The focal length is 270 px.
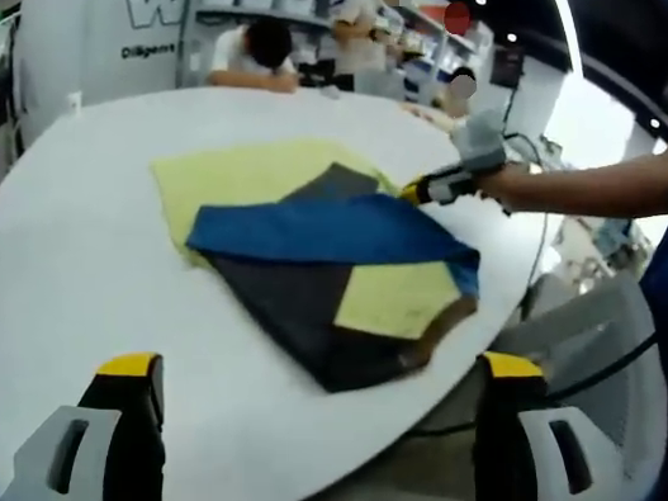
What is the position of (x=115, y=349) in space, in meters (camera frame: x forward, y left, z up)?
(0.149, 0.169, -0.080)

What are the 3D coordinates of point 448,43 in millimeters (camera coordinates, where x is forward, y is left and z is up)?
(2782, -1707, 2951)

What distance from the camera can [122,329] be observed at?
0.535 ft

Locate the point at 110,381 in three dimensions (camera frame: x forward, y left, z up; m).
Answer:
(0.058, 0.073, -0.045)

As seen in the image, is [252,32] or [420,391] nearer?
[420,391]

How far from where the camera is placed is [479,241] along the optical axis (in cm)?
40.0

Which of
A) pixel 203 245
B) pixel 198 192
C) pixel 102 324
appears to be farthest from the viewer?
pixel 198 192

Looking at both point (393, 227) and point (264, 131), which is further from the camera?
point (264, 131)

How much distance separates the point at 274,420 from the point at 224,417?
34 mm

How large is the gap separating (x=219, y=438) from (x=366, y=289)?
0.189 metres

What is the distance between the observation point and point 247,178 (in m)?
0.370

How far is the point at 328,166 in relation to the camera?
457 millimetres

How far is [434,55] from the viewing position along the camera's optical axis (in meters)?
2.737

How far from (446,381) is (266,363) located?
15.6cm

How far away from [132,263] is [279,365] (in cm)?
17.6

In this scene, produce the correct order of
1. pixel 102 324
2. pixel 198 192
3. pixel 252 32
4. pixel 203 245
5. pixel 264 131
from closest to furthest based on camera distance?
pixel 102 324 → pixel 203 245 → pixel 198 192 → pixel 264 131 → pixel 252 32

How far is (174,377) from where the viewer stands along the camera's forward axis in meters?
0.155

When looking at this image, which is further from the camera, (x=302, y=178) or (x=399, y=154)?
(x=399, y=154)

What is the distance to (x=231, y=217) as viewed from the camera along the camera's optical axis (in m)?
0.286

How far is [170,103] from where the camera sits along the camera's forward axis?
2.102ft

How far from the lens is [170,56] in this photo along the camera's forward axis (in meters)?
1.629

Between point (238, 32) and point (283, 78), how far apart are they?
0.372 metres

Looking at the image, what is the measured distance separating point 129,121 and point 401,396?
788mm
